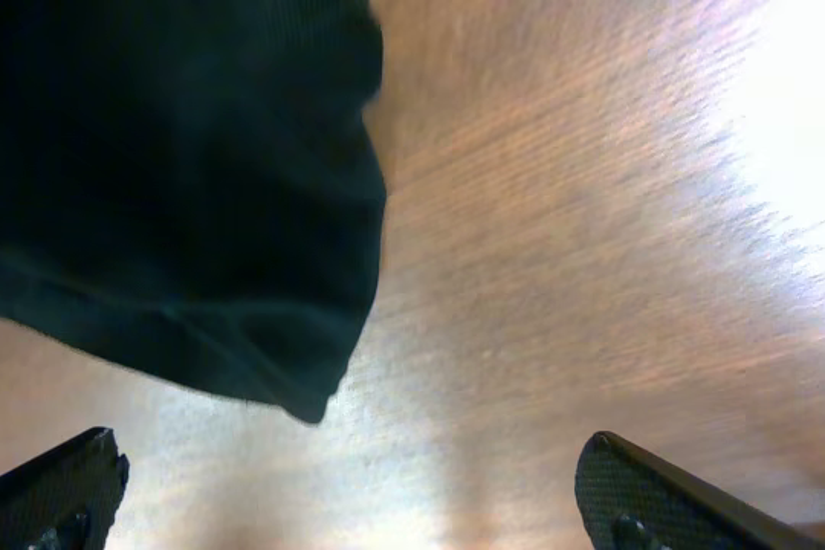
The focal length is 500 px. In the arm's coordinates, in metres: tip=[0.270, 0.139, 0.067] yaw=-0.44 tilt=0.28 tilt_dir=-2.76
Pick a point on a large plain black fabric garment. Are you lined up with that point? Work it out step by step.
Large plain black fabric garment: pixel (126, 174)
Where the gripper would land: (398, 242)
Gap right in the image ≈ -0.082 m
Gap up in the image ≈ 0.020 m
Image right, in the arm's axes = (cos(yaw), sin(yaw)) = (cos(-0.44), sin(-0.44)) = (0.905, -0.426)
Image up, in the arm's axes = (-sin(yaw), cos(yaw)) = (0.426, 0.905)
Move = gap right · image right + gap up · image up = -0.082 · (0.905, -0.426) + 0.020 · (0.426, 0.905) = (-0.066, 0.053) m
New position = tip + move = (0.270, 0.139) + (-0.066, 0.053) = (0.204, 0.192) m
Distance to move = √((-0.066)² + 0.053²) = 0.085 m
Lined up (within 0.02 m)? 0.085 ≥ 0.02, so no
